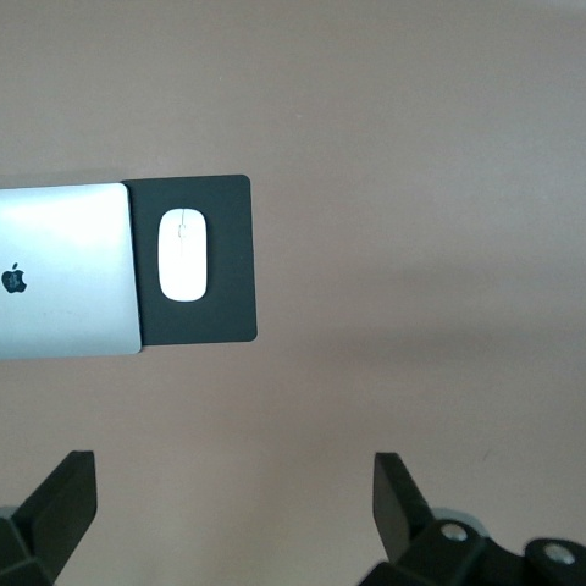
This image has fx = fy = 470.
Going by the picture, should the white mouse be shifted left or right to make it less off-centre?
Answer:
right
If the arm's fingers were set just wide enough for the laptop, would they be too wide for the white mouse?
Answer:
yes
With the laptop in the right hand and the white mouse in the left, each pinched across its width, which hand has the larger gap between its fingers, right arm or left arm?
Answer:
right arm
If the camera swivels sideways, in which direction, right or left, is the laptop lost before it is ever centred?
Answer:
right
